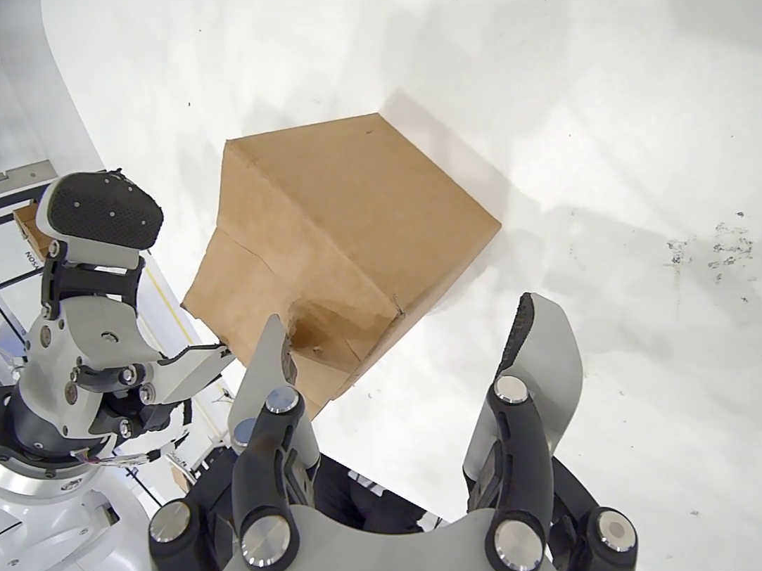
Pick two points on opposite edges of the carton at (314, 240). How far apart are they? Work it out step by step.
Real span ≈ 12.3 cm
Endpoints: (223, 342), (406, 139)
Span in pixels = √((406 − 223)² + (342 − 139)²) = 273 px
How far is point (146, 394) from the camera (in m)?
0.16
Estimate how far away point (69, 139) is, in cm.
225.2
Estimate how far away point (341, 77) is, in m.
0.16
